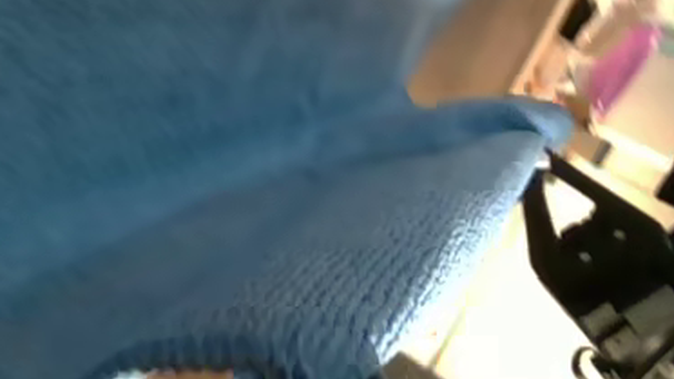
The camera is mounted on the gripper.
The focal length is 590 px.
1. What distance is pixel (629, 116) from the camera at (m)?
Looks like 2.983 m.
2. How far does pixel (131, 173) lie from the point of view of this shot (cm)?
Roughly 14.8 cm.
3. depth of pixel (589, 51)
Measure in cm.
I'd say 129.2 cm.
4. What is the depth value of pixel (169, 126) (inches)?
Its depth is about 6.1 in.
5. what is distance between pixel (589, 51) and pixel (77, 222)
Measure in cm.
Roughly 134.8 cm in a straight line.
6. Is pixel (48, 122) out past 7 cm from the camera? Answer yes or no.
yes
